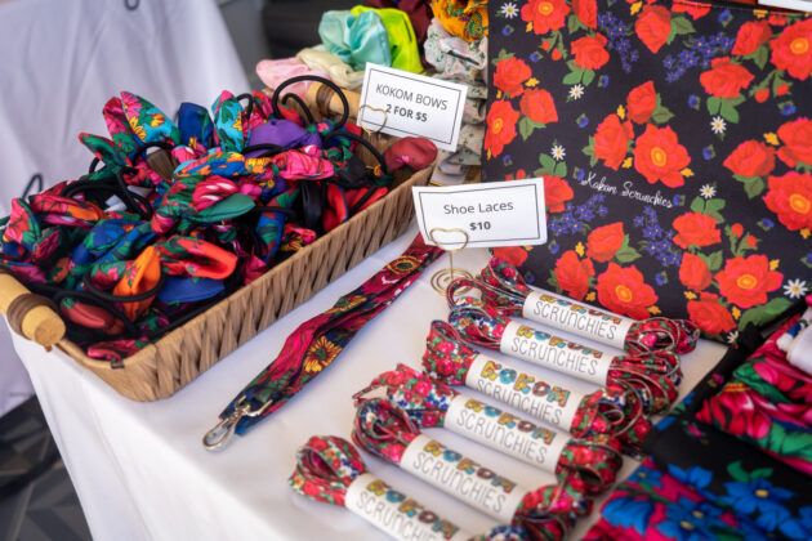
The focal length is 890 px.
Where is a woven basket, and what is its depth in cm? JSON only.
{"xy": [255, 302], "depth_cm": 68.5}
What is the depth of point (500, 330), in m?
0.662
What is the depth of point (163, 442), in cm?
63.4
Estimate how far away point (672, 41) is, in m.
0.632
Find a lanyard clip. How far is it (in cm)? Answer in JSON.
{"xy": [231, 424], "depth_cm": 62.9}
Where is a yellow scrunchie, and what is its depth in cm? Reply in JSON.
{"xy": [397, 37], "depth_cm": 94.7}
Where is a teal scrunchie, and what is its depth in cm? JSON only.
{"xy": [356, 37], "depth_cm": 94.2}
